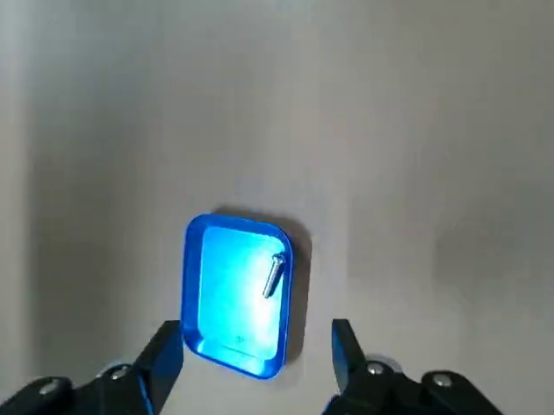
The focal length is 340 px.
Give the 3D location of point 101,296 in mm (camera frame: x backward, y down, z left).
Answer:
(-324, 86, 169)

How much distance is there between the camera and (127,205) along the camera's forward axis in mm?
303

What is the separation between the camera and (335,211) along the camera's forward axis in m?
0.22

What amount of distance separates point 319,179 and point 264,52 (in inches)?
3.82

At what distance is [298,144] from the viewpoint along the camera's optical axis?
226mm

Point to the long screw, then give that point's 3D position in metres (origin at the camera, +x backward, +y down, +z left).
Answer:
[274,275], at (-0.226, 0.046, 0.002)

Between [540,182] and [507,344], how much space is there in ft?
0.28

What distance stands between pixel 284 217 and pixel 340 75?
0.10 metres

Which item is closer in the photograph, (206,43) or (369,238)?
(369,238)

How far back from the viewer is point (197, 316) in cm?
26.2

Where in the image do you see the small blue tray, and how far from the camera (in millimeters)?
[226,296], 250 millimeters

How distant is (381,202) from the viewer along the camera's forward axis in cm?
20.4

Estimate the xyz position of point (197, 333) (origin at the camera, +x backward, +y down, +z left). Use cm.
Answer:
(-26.1, 9.7, 6.1)

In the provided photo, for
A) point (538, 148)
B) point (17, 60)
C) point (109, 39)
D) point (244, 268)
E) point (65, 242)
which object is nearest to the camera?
point (538, 148)

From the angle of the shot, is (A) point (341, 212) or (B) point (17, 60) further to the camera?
(B) point (17, 60)

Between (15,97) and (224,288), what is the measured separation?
335 mm

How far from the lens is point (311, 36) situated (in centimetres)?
21.9

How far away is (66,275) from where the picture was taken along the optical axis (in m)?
0.35

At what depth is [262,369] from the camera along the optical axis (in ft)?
0.77
